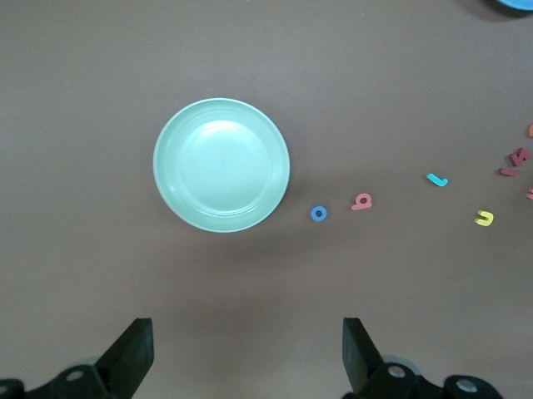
The pale mint-green plate at pixel (222,164) is roughly 0.197 m across.
Looking through the camera, the pale mint-green plate at pixel (222,164) is about 0.490 m away.
